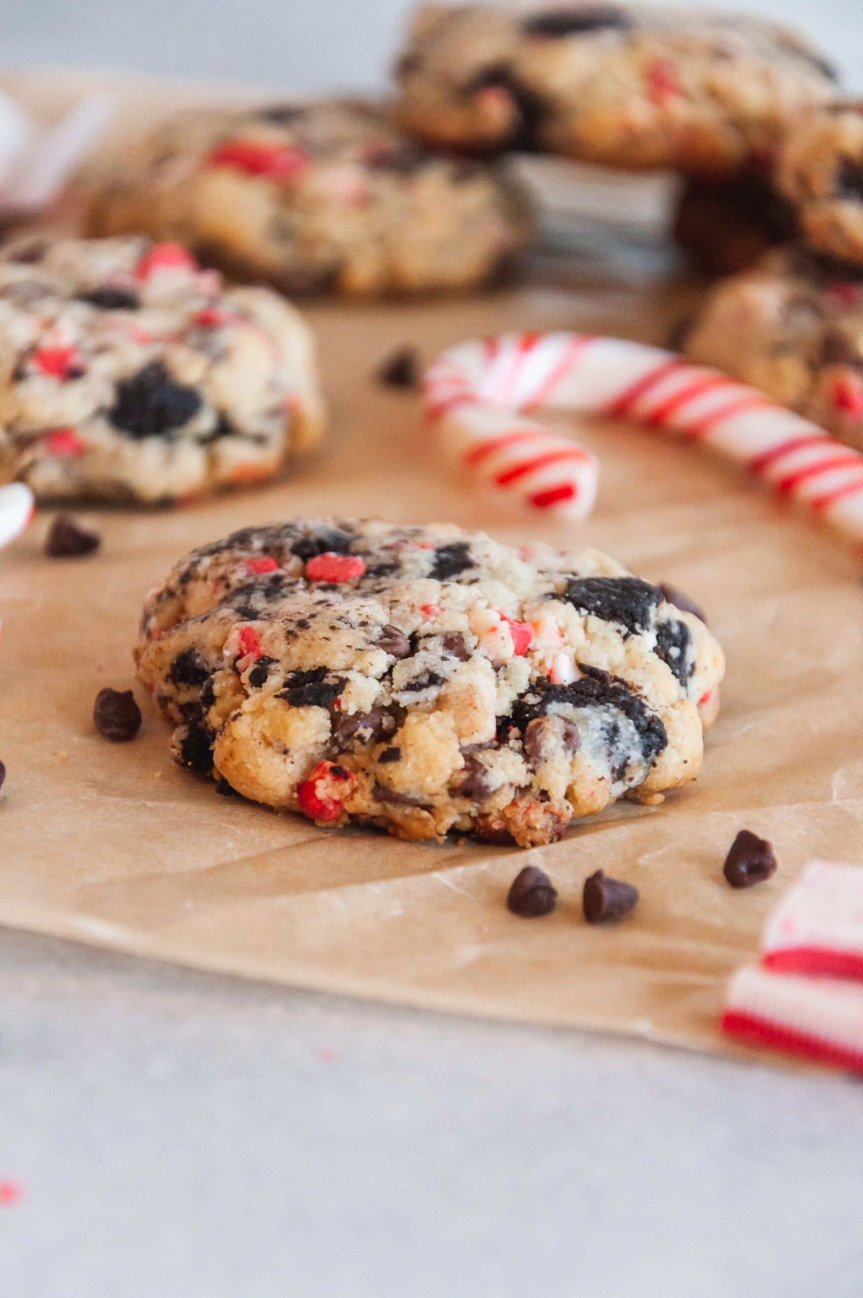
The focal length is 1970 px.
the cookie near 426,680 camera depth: 9.1 inches
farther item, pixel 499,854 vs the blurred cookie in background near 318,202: the blurred cookie in background near 318,202
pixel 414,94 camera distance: 14.5 inches
